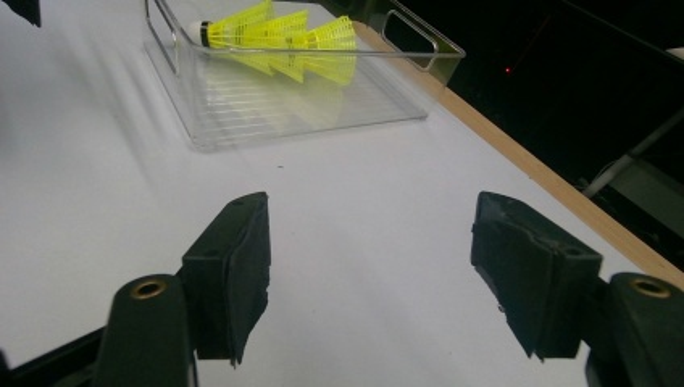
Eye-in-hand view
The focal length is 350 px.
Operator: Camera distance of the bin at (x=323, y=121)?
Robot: 306 millimeters
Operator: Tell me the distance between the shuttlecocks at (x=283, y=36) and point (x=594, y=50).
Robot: 1380 millimeters
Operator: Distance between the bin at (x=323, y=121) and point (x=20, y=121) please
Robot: 206 millimeters
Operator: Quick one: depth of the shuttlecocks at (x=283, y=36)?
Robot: 307 millimeters
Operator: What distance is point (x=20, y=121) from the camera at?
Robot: 220 millimeters
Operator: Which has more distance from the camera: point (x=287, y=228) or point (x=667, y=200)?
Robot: point (x=667, y=200)
